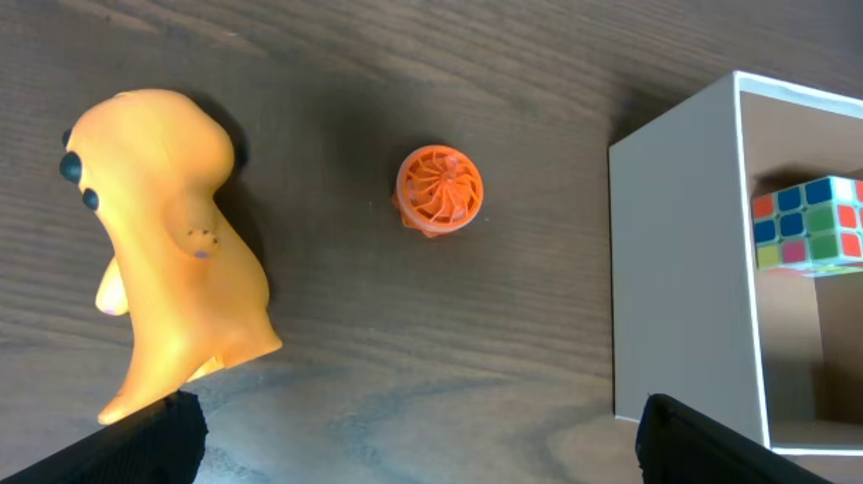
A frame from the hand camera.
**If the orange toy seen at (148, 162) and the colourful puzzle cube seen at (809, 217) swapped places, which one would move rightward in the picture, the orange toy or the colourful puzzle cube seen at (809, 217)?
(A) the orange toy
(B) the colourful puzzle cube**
(A) the orange toy

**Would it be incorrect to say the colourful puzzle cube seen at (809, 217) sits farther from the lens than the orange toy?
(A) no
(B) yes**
(A) no

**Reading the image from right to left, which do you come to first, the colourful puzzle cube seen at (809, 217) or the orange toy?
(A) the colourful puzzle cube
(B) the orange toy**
(A) the colourful puzzle cube

